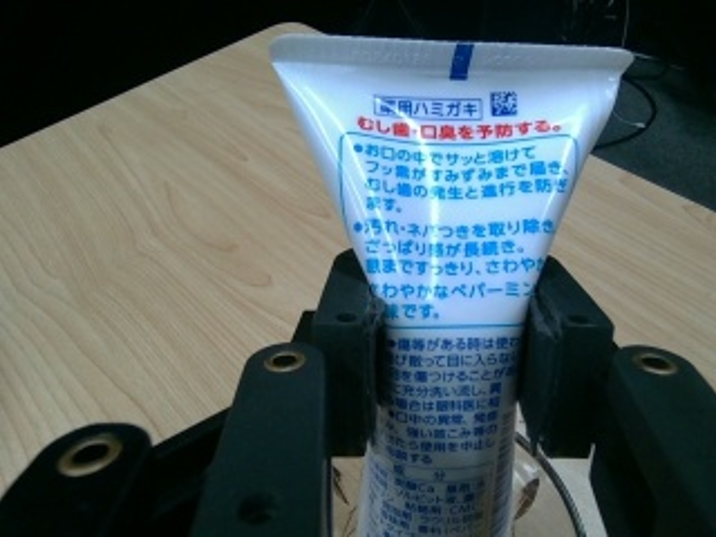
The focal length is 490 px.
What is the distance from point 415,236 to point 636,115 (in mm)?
1677

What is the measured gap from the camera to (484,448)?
0.285 feet

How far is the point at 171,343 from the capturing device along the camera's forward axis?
28.4 cm

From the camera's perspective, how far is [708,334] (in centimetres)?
24.6

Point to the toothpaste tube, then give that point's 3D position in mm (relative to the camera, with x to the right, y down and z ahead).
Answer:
[450, 168], at (16, -17, 80)

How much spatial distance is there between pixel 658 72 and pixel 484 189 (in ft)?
6.299

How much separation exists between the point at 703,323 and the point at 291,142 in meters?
0.312

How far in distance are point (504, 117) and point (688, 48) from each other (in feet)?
5.827

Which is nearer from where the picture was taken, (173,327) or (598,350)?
(598,350)

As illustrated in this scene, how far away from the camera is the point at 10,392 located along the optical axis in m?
0.279

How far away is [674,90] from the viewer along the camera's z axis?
1497 mm

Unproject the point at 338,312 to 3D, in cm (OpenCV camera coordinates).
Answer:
(-0.3, 0.7, 8.0)

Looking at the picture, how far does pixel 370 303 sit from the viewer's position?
8.3 cm

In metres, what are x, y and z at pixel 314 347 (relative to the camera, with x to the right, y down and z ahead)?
(-0.007, 0.013, 0.078)

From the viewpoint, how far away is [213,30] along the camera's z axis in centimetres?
68.8

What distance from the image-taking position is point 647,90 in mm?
1513

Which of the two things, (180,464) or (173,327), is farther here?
(173,327)

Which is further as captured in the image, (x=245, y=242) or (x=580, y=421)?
(x=245, y=242)
